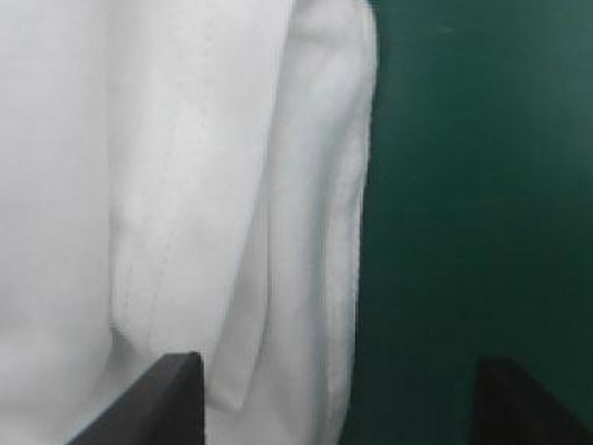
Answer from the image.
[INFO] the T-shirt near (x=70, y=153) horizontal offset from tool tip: left 45 millimetres
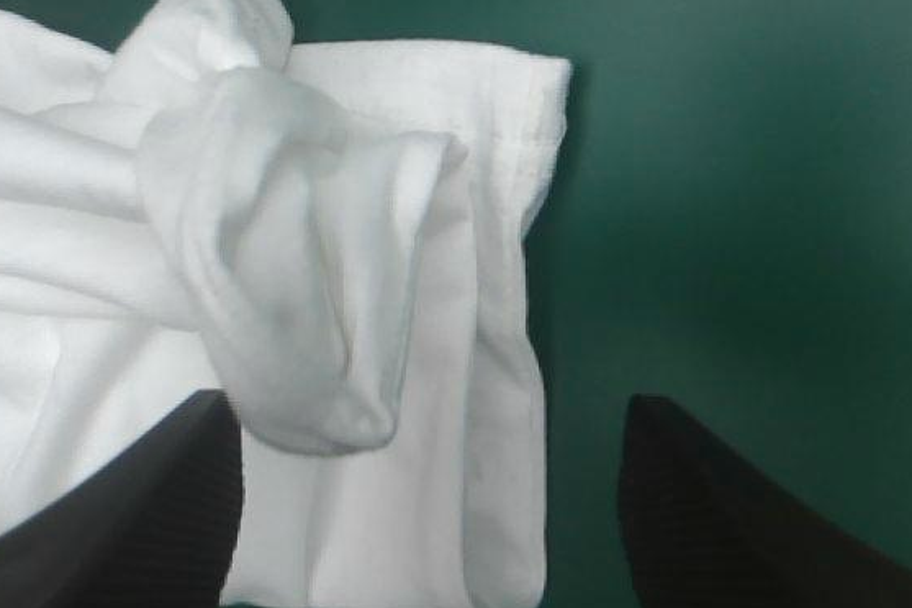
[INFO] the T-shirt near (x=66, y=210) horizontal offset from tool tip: left 76 millimetres
